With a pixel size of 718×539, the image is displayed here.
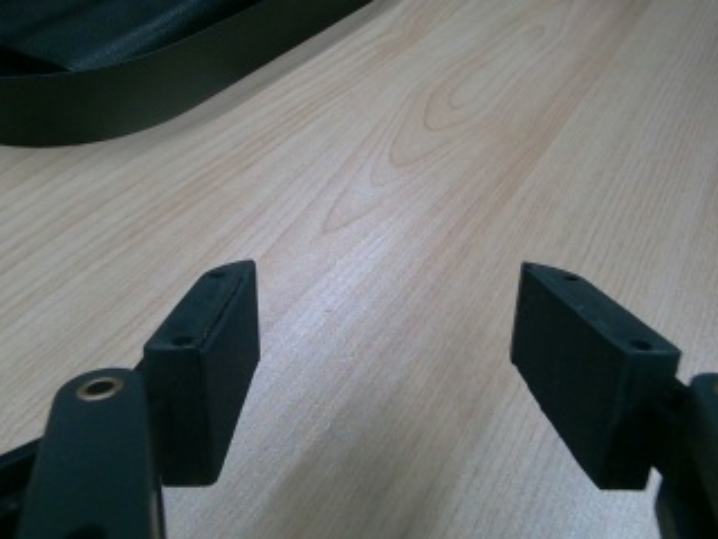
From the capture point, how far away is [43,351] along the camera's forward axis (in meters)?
0.14

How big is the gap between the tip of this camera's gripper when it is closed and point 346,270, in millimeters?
50

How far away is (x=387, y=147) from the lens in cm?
20.5

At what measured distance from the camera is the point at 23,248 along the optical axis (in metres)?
0.16

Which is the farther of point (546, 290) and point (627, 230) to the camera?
point (627, 230)

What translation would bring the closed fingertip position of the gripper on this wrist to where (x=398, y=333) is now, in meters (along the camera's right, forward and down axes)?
(0.006, 0.034, 0.012)

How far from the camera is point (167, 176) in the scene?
189 mm

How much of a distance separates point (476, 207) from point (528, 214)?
1.9 centimetres

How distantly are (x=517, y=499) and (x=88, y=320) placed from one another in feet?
0.43

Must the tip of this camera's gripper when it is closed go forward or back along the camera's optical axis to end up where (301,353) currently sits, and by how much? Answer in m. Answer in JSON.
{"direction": "forward", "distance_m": 0.029}

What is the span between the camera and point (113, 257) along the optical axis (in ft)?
0.53

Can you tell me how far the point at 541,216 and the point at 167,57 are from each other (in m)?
0.16

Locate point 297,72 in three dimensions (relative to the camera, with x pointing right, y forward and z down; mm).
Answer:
(-31, 240, -97)

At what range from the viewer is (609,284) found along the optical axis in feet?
0.54

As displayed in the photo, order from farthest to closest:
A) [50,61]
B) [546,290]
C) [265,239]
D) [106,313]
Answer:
[50,61]
[265,239]
[106,313]
[546,290]

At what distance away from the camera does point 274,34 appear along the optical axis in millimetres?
237

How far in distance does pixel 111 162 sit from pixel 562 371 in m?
0.18

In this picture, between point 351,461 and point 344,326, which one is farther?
point 344,326

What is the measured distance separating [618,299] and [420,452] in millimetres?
85

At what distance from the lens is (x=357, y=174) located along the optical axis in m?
0.19

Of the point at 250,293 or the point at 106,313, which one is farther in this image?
the point at 106,313

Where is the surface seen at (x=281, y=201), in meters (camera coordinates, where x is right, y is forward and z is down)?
(-0.029, 0.182, -0.026)

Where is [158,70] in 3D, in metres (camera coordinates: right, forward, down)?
(-0.081, 0.194, -0.080)

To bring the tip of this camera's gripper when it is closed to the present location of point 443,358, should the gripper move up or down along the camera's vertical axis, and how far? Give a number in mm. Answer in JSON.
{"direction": "down", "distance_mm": 18}

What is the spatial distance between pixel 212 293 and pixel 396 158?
0.13m

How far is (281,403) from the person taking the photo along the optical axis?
0.13 meters

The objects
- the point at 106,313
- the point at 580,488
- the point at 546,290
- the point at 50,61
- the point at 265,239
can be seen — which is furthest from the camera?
the point at 50,61
